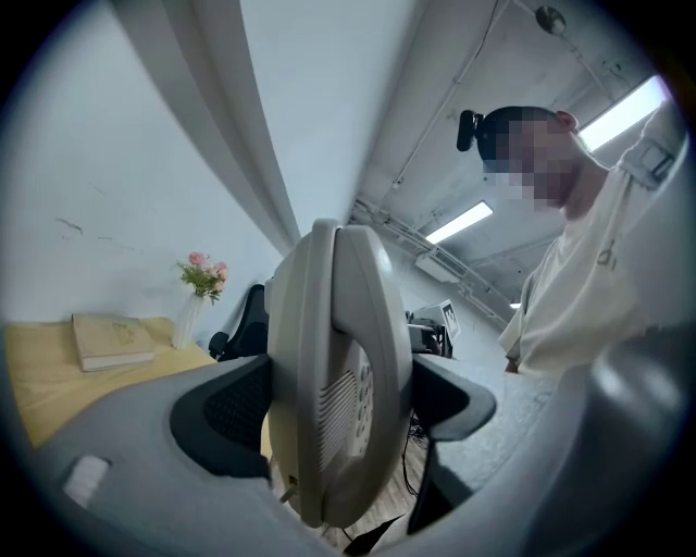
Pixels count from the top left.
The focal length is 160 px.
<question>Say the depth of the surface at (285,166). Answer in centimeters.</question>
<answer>about 56.3 cm</answer>
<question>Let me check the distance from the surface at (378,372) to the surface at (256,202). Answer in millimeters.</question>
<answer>about 949 mm</answer>
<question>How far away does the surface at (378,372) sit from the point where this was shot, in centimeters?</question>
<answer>about 7.6 cm</answer>
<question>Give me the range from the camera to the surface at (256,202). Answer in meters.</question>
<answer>about 0.760 m</answer>
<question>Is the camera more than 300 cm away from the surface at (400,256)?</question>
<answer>yes</answer>
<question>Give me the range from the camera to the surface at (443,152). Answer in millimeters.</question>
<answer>about 1578 mm</answer>
